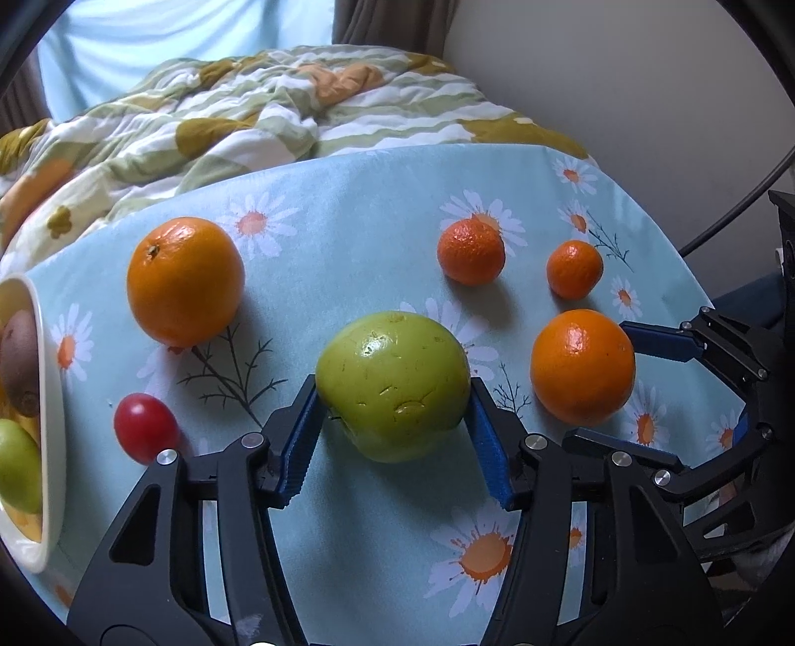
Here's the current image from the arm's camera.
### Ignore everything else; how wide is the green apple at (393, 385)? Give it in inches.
about 1.8 in

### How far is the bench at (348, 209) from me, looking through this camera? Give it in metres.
about 0.180 m

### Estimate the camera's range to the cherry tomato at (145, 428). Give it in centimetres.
about 8.4 cm

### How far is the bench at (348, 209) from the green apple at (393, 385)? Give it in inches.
about 5.0 in

